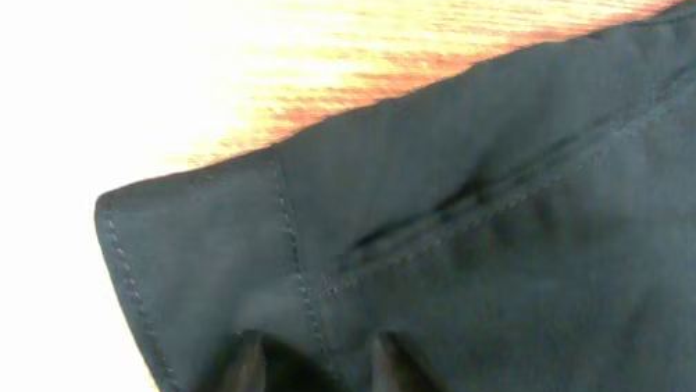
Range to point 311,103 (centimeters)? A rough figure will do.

11 cm, roughly.

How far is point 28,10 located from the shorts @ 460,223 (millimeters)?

Somewhere around 110 mm.

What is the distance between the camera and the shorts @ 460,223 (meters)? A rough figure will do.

I'd say 0.11 m.

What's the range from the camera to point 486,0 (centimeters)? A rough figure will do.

12 cm, roughly.

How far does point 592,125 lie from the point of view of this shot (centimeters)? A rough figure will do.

About 12 cm.

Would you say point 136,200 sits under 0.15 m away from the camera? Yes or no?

yes

